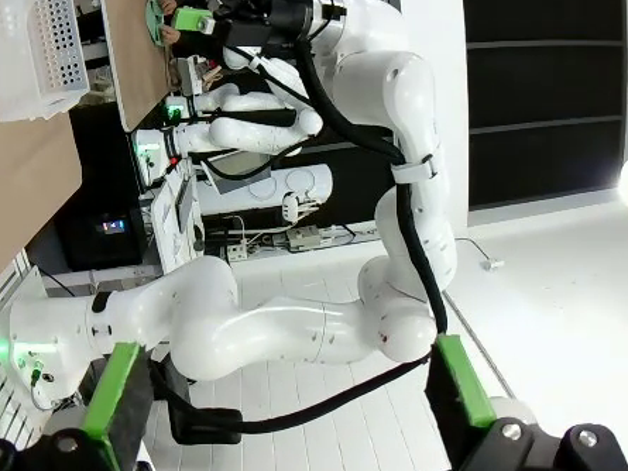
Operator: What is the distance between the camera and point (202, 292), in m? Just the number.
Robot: 0.786
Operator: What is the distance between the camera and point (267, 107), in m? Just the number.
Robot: 2.672
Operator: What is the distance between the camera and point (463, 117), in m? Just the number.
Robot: 4.774
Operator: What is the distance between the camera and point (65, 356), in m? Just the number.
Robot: 0.763
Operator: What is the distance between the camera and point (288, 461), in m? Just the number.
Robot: 2.853
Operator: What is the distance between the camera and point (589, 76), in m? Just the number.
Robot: 4.956
